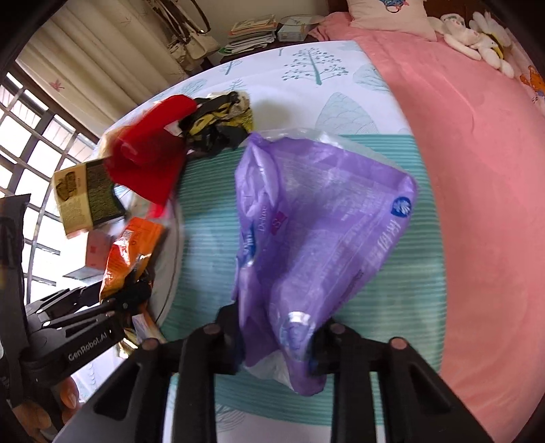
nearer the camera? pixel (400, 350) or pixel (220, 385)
pixel (400, 350)
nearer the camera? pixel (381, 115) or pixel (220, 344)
pixel (220, 344)
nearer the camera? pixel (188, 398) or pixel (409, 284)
pixel (188, 398)
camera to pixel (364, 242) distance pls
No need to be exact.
9 cm
